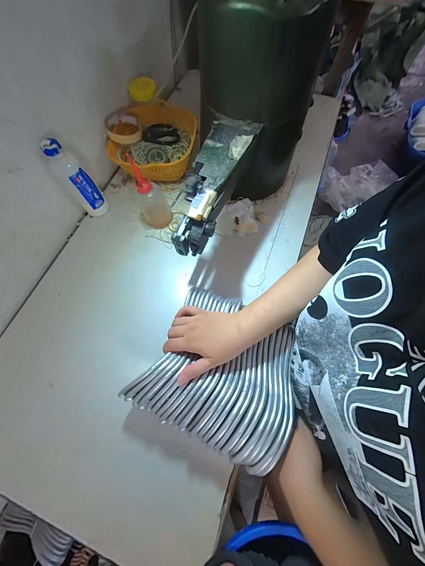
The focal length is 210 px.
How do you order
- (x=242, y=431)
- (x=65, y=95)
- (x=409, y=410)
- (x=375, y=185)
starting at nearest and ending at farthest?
(x=409, y=410)
(x=242, y=431)
(x=65, y=95)
(x=375, y=185)

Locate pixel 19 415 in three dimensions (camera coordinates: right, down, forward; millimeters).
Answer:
(-339, 234, 378)

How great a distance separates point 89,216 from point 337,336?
580 millimetres

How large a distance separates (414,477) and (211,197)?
35.2 centimetres

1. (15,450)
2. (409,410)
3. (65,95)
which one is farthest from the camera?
(65,95)

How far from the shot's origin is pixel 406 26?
1320 millimetres

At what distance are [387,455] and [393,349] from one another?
0.272 ft

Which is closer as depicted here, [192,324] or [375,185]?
[192,324]

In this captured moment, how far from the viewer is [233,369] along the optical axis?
0.355 m

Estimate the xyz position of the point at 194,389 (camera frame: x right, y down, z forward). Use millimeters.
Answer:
(-28, 165, 331)

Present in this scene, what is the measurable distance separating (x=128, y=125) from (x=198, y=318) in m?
0.530

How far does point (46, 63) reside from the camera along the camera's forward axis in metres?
0.371

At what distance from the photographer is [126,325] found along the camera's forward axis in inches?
17.76

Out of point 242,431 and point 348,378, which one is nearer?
point 348,378

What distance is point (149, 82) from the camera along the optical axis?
0.534m

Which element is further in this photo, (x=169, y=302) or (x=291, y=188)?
(x=291, y=188)

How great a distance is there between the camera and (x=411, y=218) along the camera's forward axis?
0.614ft

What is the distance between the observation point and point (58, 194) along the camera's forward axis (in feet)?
1.493

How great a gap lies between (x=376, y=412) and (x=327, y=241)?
240 millimetres

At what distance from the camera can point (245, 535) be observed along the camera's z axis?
0.338 meters

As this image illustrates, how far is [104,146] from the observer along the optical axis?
1.702ft

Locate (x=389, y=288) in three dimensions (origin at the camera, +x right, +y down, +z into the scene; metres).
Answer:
(0.158, 0.005, 0.192)
